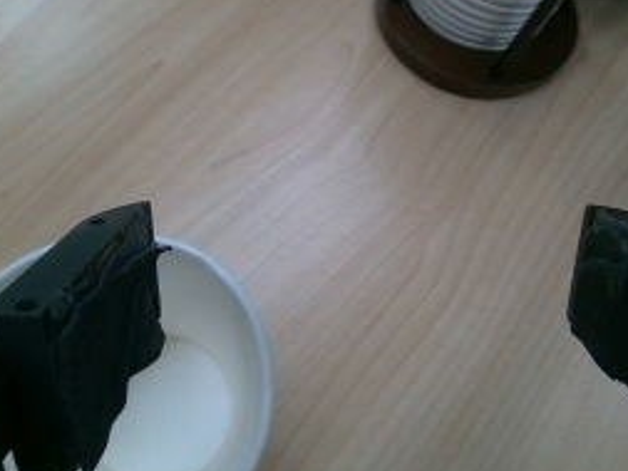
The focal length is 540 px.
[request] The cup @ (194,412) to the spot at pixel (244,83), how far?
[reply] The distance separating the cup @ (194,412) and the spot at pixel (244,83) is roughly 6.0 inches.
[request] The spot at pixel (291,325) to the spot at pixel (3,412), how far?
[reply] The distance separating the spot at pixel (291,325) and the spot at pixel (3,412) is roughly 6.2 inches.
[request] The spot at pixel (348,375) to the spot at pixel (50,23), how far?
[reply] The distance separating the spot at pixel (348,375) and the spot at pixel (50,23) is roughly 8.6 inches.
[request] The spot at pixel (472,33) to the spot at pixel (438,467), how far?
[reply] The distance separating the spot at pixel (472,33) and the spot at pixel (438,467) is roughly 7.6 inches.
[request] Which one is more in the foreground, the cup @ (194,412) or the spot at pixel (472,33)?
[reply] Of the two, the cup @ (194,412) and the spot at pixel (472,33), the one nearest the camera is the cup @ (194,412).
